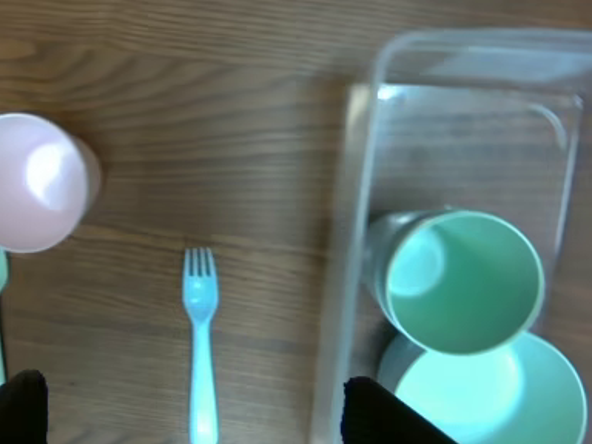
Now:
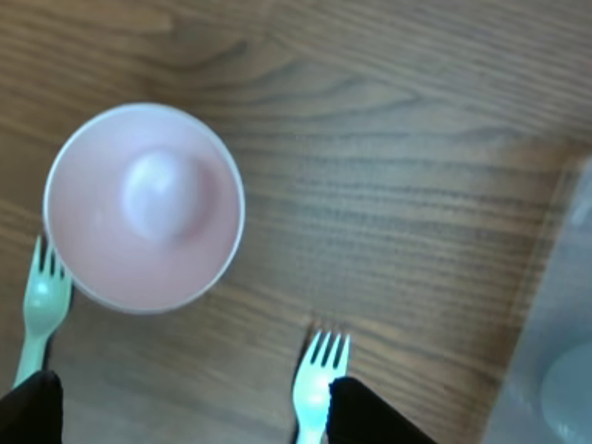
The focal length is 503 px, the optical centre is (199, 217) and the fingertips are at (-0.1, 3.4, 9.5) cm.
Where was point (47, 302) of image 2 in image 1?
out of view
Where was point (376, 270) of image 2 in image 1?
[223, 198]
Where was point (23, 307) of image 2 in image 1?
out of view
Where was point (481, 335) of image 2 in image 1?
[309, 229]
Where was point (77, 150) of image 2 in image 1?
out of view
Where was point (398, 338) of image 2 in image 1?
[250, 244]
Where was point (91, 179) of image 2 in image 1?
out of view
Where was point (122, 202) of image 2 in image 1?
[25, 186]
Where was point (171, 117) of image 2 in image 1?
[28, 120]
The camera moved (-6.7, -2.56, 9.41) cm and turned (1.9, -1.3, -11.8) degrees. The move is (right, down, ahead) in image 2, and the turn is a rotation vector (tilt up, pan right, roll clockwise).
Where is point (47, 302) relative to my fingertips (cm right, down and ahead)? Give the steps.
Match in image 1: out of view, so can't triangulate
Depth ~ 27.4 cm
Right of the camera = (x - centre x) * depth / focal length = (47 - 199) * 27.4 / 503 = -8.3 cm
Down from the camera = (y - centre y) * depth / focal length = (302 - 217) * 27.4 / 503 = 4.6 cm
Offset = (right, down, depth) - fingertips = (-8.3, 4.6, 27.4) - (-0.1, 3.4, 9.5) = (-8.2, 1.2, 17.9) cm
Between the fingers? no
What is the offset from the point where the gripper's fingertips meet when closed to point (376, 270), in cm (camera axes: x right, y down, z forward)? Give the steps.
Match in image 1: (223, 198)
Lens distortion: small
Corrected for the turn = (223, 198) rotated by (-1.9, 1.3, 11.8) degrees = (236, 221)
Parallax in x = 236 - 376 = -140 px
Pixels from centre = 236 - 199 = 37 px
Depth = (focal length * move right - pixels from centre * move ahead) / parallax = (503 * (-6.7) - 37 * 9.41) / (-140) = (-3370.1 - 348.17) / (-140) = -3718.27 / (-140) = 26.6 cm
Right of the camera = (x - centre x) * depth / focal length = (376 - 199) * 26.6 / 503 = 9.4 cm
Down from the camera = (y - centre y) * depth / focal length = (270 - 217) * 26.6 / 503 = 2.8 cm
Offset = (right, down, depth) - fingertips = (9.4, 2.8, 26.6) - (-0.1, 3.4, 9.5) = (9.5, -0.6, 17.1) cm
Between the fingers? no
